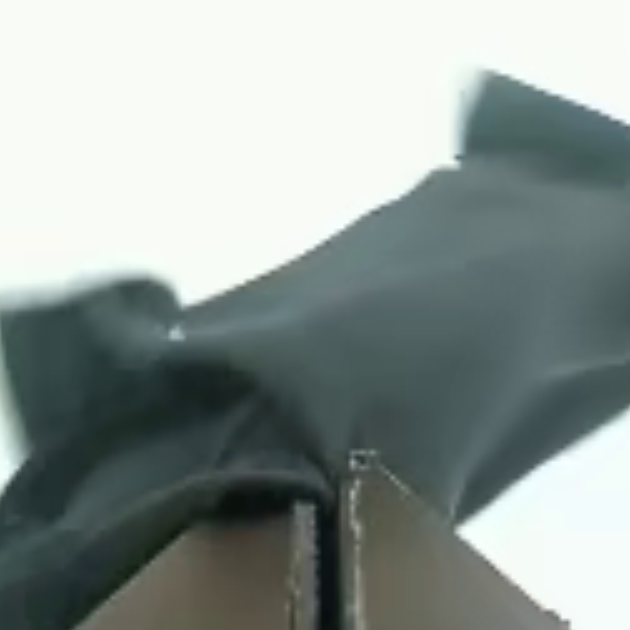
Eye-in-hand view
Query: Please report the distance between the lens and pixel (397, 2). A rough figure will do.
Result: ~643 millimeters
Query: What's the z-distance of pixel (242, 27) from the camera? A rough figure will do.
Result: ~637 millimeters
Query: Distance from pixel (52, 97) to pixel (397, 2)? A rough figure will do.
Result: ~190 millimeters
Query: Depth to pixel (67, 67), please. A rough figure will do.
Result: ~603 millimeters
